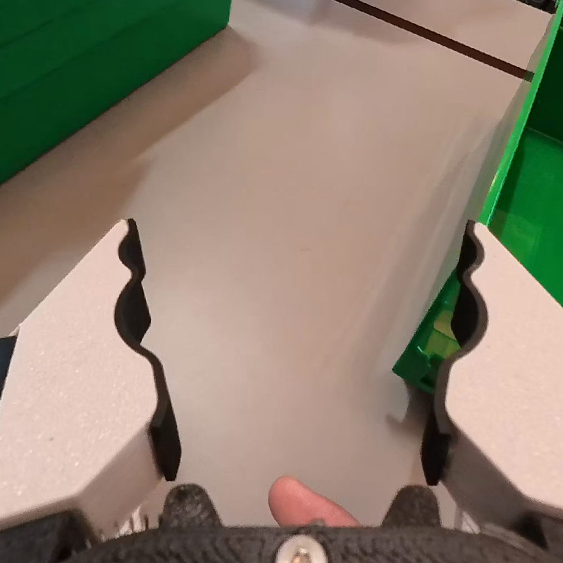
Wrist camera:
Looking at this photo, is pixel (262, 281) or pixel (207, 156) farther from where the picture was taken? pixel (207, 156)
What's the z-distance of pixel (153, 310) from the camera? 9.2 in
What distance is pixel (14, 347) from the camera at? 3.4 in
